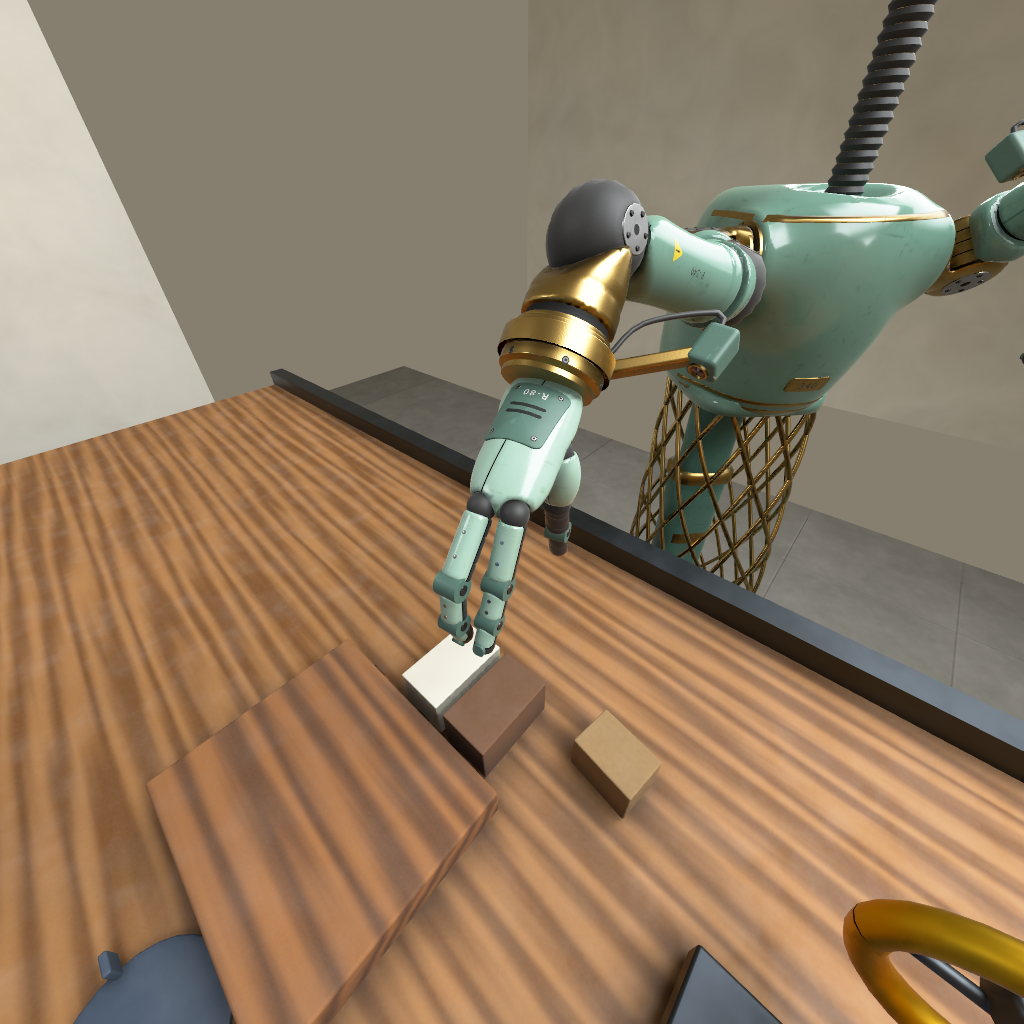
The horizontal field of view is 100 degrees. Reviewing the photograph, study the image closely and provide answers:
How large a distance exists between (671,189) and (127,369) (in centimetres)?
370.2

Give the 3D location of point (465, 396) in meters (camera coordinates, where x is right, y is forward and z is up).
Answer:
(-0.380, 3.478, 0.944)

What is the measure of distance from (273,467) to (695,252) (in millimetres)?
940

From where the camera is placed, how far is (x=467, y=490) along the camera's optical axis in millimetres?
863

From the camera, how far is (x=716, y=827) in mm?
407

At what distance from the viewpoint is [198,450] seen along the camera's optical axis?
1016 millimetres

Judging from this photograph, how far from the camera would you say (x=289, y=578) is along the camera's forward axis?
2.223ft

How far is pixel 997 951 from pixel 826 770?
0.982ft

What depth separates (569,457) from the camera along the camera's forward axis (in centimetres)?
22.6

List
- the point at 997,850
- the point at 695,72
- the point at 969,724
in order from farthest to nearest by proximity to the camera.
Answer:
the point at 695,72, the point at 969,724, the point at 997,850

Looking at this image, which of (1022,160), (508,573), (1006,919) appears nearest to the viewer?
(508,573)

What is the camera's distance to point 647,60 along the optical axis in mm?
2967

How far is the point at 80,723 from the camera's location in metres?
0.498

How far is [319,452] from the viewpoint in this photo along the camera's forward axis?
998 mm

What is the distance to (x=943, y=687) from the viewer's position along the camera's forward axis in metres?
0.473

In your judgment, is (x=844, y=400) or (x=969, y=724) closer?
(x=969, y=724)

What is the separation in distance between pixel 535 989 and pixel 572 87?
4.807 metres

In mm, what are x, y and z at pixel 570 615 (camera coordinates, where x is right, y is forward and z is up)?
(84, 610, -148)

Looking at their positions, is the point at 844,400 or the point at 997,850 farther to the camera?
the point at 844,400

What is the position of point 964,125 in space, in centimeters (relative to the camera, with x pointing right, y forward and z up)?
(237.1, 222.9, 202.5)

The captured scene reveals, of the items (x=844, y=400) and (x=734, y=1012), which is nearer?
(x=734, y=1012)

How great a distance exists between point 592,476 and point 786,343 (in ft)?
6.299

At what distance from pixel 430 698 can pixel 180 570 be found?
52.4cm
